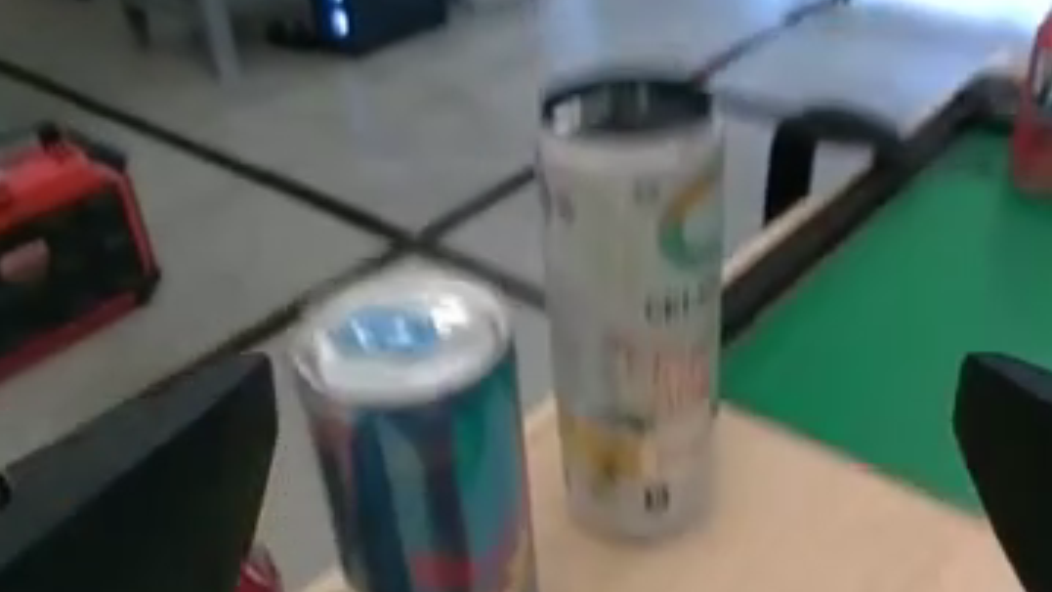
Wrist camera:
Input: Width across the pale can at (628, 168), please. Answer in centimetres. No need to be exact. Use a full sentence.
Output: The pale can at (628, 168) has a width of 5cm.
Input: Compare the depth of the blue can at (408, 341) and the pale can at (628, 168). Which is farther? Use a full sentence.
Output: Looking at the blue can at (408, 341) and the pale can at (628, 168), the one further back is the pale can.
